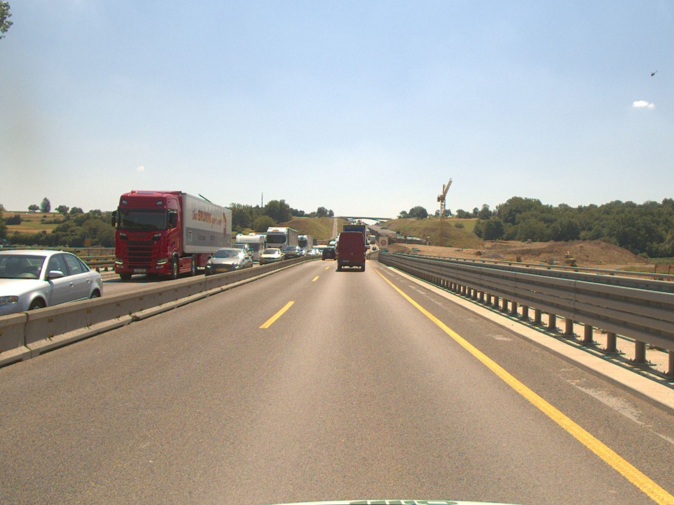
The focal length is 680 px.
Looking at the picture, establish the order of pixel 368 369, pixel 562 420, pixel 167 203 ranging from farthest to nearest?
pixel 167 203
pixel 368 369
pixel 562 420

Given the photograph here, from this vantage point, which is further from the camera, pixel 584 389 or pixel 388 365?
pixel 388 365

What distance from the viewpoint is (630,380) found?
7.79 metres

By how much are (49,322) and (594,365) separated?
25.5 feet

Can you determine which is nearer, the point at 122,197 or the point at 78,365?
the point at 78,365

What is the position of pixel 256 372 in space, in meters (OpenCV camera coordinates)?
(-1.01, 1.44, 8.64)

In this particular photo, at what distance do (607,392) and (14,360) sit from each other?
7.34 m

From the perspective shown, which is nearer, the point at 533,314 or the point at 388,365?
the point at 388,365

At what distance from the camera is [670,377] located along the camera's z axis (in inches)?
316

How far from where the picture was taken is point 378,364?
932 cm

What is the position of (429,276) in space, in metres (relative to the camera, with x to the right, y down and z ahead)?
(4.52, 1.13, 33.12)

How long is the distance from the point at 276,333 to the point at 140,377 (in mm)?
4428

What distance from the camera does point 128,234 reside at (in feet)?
102

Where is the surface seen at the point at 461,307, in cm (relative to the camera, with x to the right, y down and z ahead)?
(344, 145, 1860)

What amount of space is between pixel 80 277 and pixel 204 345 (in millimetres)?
4157

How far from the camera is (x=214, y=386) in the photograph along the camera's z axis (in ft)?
25.4

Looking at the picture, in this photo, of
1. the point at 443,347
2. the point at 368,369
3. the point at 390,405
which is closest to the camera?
the point at 390,405

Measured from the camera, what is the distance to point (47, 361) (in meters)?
9.44

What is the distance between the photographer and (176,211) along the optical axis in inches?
1285

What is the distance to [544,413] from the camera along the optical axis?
6.53 m

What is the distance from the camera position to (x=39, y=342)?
32.6ft

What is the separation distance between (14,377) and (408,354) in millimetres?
5244

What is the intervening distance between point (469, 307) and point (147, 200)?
61.0 feet
